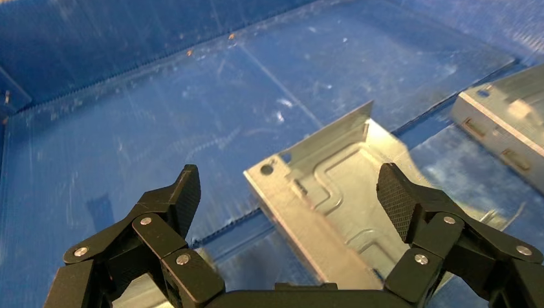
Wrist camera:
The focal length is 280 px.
Quick one: depth of point (x=204, y=52)?

30.9 centimetres

is point (x=254, y=296) closer than 5 centimetres to the camera
Reply YES or NO.

NO

Check whether the distance from the camera to point (x=280, y=98) is below 20 centimetres. Reply YES or NO.

NO

Is the camera closer to point (x=472, y=12) than to point (x=220, y=152)? Reply YES or NO.

NO

Could you estimate how far point (x=55, y=21) is from the camera?

25.3 centimetres

What depth would a depth sensor at the camera report for point (x=161, y=65)?

30.1 centimetres

